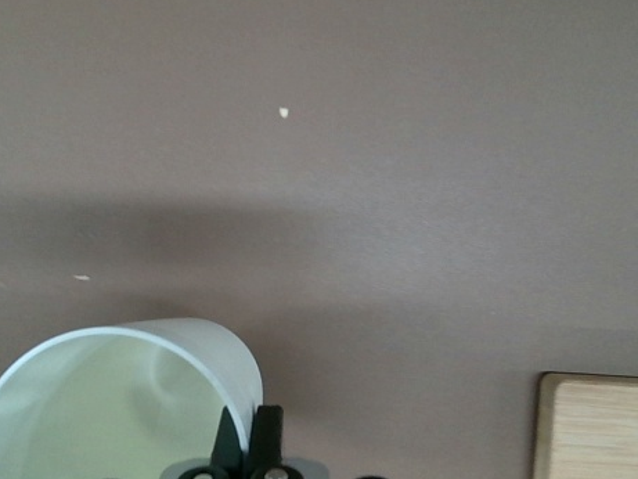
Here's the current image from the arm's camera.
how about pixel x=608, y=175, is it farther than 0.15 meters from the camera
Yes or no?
Yes
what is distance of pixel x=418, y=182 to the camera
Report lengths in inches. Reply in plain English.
The distance between the lens and pixel x=418, y=182 is 10.4 inches.
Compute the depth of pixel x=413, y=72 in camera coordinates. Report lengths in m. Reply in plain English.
The distance between the lens and pixel x=413, y=72 is 0.265 meters.
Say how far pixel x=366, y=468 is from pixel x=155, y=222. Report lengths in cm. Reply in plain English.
Pixel x=366, y=468 and pixel x=155, y=222 sit about 15.8 centimeters from each other.
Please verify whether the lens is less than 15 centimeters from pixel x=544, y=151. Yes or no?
No
